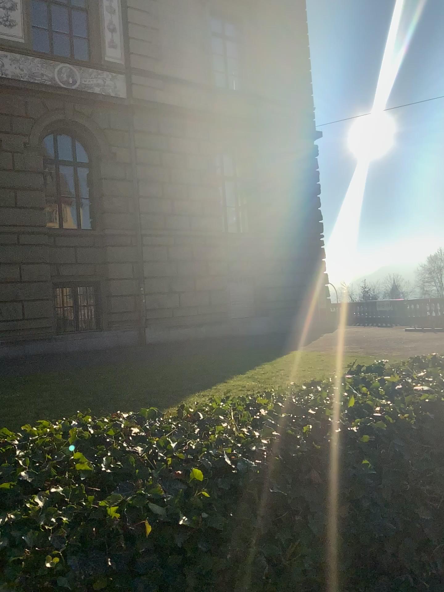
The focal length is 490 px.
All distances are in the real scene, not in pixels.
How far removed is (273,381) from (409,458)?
866mm

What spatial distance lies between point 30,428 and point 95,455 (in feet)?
1.04

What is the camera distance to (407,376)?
7.54 ft

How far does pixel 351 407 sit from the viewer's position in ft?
6.15

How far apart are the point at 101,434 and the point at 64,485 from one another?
0.97 ft

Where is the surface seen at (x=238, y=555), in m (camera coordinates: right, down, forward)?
(0.04, 0.65, 1.20)

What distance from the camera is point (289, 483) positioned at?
4.84 ft

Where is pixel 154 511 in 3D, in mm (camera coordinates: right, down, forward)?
(-165, 555, 1227)

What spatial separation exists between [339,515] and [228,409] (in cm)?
57

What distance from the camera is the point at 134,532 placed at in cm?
116

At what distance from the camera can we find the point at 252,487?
1.40 meters

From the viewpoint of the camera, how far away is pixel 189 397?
2.13 meters

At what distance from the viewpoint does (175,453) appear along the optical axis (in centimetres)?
149

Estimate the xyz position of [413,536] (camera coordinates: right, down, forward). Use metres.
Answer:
(0.60, 0.77, 1.53)

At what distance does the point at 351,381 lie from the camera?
7.50 ft

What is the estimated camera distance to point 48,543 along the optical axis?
108 centimetres
